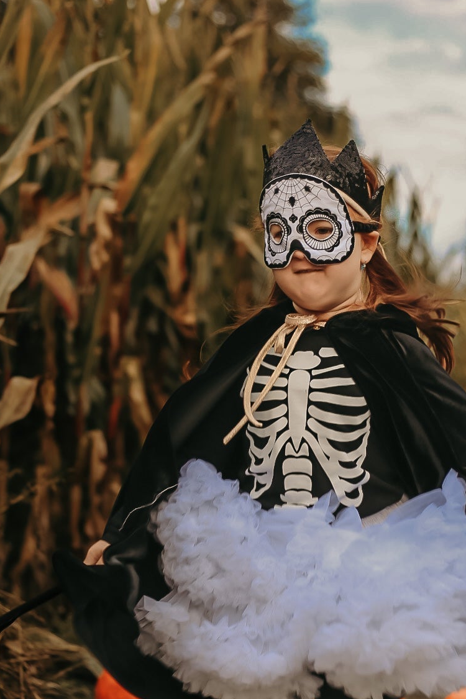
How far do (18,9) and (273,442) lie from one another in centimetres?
162

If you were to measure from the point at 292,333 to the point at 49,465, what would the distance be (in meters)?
1.73

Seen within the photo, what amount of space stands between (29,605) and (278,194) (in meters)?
1.00

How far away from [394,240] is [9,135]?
1648 millimetres

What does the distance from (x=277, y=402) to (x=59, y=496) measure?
6.23 feet

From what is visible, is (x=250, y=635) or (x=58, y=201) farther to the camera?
(x=58, y=201)

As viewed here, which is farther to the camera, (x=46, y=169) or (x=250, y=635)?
(x=46, y=169)

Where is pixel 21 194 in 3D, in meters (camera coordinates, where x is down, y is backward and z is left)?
(-0.49, -3.65, 0.67)

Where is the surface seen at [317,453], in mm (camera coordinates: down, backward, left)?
(211, -2333, -171)

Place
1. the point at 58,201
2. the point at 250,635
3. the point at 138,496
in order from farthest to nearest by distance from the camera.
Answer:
the point at 58,201 → the point at 138,496 → the point at 250,635

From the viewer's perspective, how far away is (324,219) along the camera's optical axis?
240cm

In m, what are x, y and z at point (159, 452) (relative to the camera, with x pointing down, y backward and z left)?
(0.22, -2.51, 0.16)

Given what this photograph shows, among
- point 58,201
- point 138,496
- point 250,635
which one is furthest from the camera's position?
point 58,201

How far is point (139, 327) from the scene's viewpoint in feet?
14.9

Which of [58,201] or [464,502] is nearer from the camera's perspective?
[464,502]

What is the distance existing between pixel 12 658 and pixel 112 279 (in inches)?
56.8

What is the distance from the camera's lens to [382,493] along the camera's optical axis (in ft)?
7.62

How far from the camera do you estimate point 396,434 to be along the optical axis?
7.75 ft

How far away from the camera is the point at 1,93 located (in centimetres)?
394

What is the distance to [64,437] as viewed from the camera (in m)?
4.15

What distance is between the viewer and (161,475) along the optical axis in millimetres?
2486

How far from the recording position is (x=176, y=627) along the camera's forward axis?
2.24 metres

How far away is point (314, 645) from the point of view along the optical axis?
2071mm
